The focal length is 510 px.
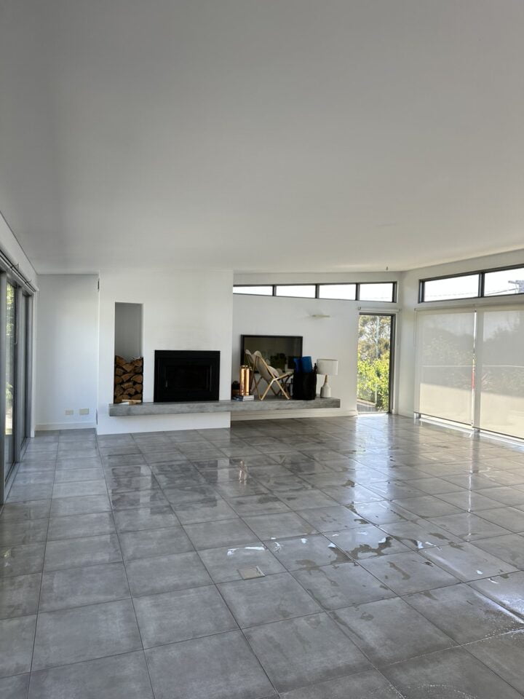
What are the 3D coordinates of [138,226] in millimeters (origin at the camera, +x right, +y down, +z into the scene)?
(-1091, -1084, 4508)

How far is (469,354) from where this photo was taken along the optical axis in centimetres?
870

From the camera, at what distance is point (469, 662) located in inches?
96.0

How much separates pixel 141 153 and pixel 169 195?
0.84m

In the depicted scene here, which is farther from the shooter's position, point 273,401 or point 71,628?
point 273,401

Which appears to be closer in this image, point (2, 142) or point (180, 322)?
point (2, 142)

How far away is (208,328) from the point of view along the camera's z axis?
8.12m

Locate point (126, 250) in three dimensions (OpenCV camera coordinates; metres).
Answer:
(-1.53, -1.11, 5.75)

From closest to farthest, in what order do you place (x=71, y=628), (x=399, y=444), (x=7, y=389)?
(x=71, y=628) < (x=7, y=389) < (x=399, y=444)

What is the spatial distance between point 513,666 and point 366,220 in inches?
138

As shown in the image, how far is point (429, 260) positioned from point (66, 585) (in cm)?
724

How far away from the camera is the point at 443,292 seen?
954 centimetres

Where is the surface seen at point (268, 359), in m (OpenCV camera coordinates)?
(0.12, 0.18, 9.55)

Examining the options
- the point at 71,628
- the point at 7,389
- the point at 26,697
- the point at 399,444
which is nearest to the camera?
the point at 26,697

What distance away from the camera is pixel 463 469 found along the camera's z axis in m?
6.14

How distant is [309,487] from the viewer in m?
5.22

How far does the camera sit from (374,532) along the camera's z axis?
4.02 m

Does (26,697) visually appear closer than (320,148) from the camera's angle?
Yes

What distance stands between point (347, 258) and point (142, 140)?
17.1 ft

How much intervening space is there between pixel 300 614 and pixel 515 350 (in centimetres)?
627

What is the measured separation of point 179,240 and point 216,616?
3590 millimetres

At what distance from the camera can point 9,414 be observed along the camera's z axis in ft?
18.3

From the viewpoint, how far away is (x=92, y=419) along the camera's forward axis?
8211 millimetres
